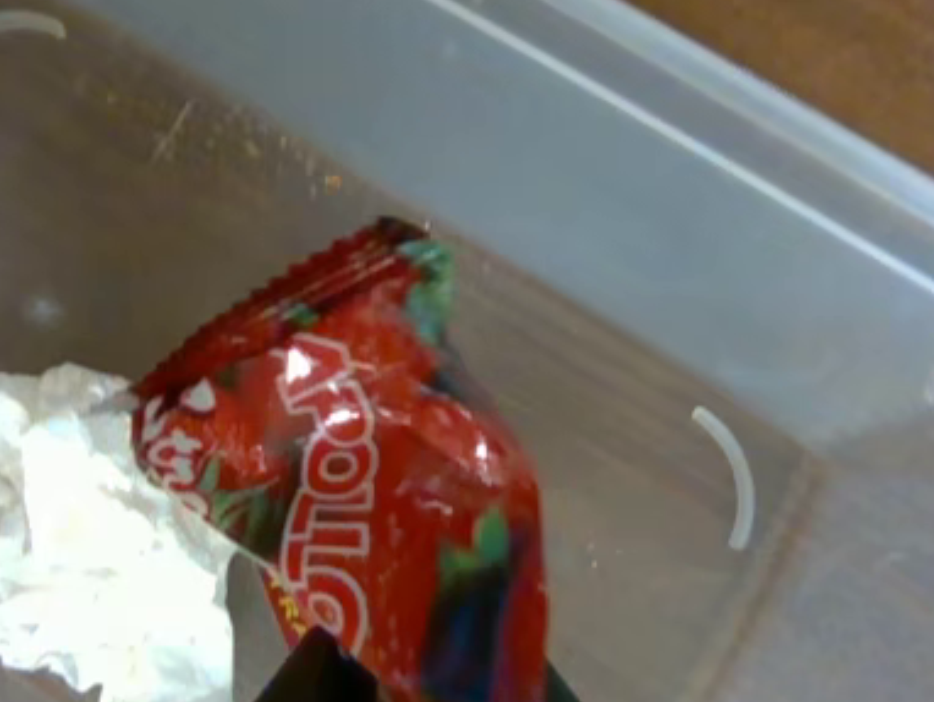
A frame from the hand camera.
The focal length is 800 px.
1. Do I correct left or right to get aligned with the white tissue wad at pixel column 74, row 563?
Left, as far as I can tell.
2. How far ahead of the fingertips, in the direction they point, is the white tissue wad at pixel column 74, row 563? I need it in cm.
The white tissue wad at pixel column 74, row 563: 6 cm.
